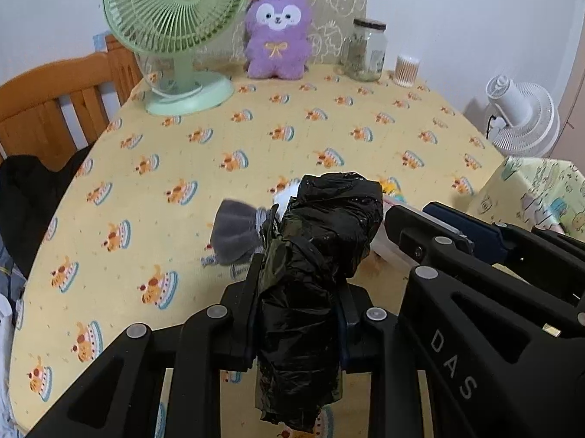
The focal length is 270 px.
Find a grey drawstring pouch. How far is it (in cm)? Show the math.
Pixel: (236, 232)
Endpoints: (230, 264), (244, 203)
Span in the image = √((244 - 230)² + (264 - 203)²) = 63 px
Real span ≈ 5.2 cm
Distance = focal length × real span / span in the image = 270 × 5.2 / 63 = 22.3 cm
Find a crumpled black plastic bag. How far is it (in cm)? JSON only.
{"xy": [316, 258], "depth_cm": 8.6}
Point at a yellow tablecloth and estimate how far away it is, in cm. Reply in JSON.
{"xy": [203, 159], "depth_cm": 32.4}
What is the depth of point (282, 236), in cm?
9.7
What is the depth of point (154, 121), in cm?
39.2
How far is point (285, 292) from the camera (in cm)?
8.0
